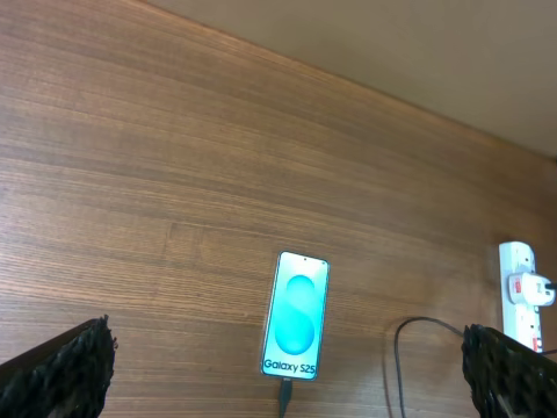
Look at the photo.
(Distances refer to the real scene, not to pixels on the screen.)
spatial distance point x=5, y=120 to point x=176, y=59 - 20.8 centimeters.
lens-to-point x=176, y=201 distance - 45.1 centimeters.
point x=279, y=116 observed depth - 53.5 centimeters.
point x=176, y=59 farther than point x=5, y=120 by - 9.2 centimeters.
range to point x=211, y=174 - 47.6 centimeters.
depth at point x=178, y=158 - 46.6 centimeters.
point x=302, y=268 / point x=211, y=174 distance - 16.4 centimeters.
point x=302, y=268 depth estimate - 47.6 centimeters.
